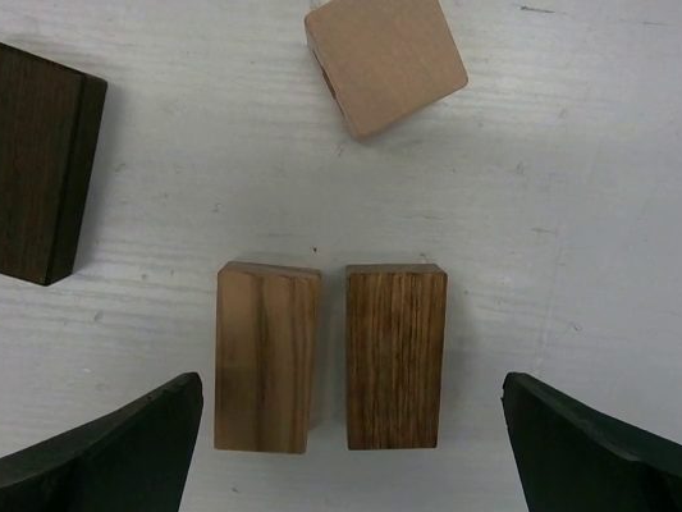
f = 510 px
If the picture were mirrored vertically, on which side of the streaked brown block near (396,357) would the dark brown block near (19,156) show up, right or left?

left

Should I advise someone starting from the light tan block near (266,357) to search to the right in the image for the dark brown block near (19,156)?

no

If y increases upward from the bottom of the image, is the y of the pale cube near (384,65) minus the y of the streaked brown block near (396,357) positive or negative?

positive

